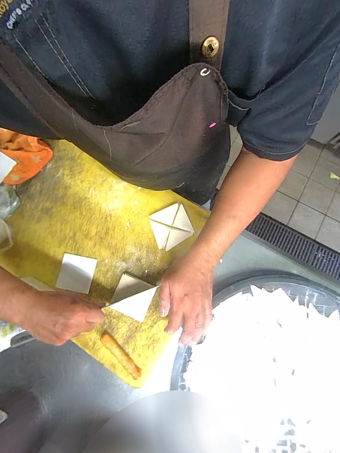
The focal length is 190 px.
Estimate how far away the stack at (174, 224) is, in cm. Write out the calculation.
Endpoints: (153, 235), (189, 218)
Actual size ≈ 9.1 cm
Apparent size = √((189 - 153)² + (235 - 218)²) = 40 px
Depth = focal length · actual size / apparent size = 190 · 9.1 / 40 = 43.2 cm
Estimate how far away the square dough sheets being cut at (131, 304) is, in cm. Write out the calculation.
Endpoints: (140, 279), (124, 315)
Actual size ≈ 8.3 cm
Apparent size = √((140 - 124)² + (315 - 279)²) = 39 px
Depth = focal length · actual size / apparent size = 190 · 8.3 / 39 = 40.4 cm
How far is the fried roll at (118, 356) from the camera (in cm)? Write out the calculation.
Endpoints: (102, 335), (139, 377)
Actual size ≈ 11.4 cm
Apparent size = √((139 - 102)² + (377 - 335)²) = 56 px
Depth = focal length · actual size / apparent size = 190 · 11.4 / 56 = 38.7 cm
